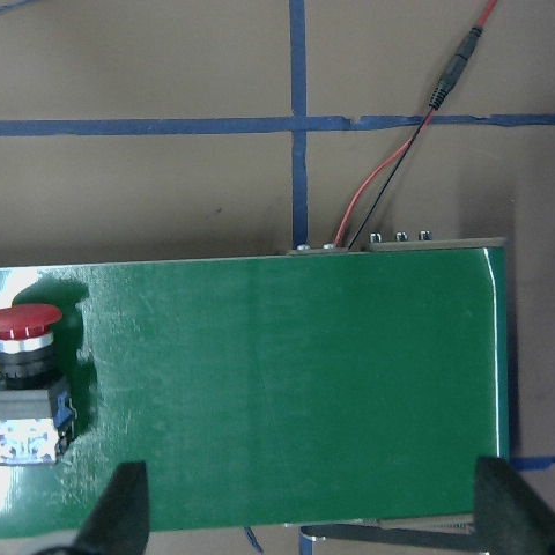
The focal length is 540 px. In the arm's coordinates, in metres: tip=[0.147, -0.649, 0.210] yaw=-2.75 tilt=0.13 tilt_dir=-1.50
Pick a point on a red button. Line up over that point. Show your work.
Red button: at (17, 323)
Going straight down, the gripper lands at: (280, 382)
Error right in the image ≈ -0.136 m
Error up in the image ≈ 0.039 m
Image right, in the arm's axes = (cos(yaw), sin(yaw)) = (cos(-2.75), sin(-2.75)) = (-0.924, -0.382)
Image up, in the arm's axes = (-sin(yaw), cos(yaw)) = (0.382, -0.924)
Move = error right * image right + error up * image up = -0.136 * (-0.924, -0.382) + 0.039 * (0.382, -0.924) = (0.141, 0.016) m
New position = tip + move = (0.147, -0.649) + (0.141, 0.016) = (0.288, -0.633) m
Length of the move = sqrt(0.141^2 + 0.016^2) = 0.142 m
Lined up before moving (within 0.02 m)? 0.142 >= 0.02, so no
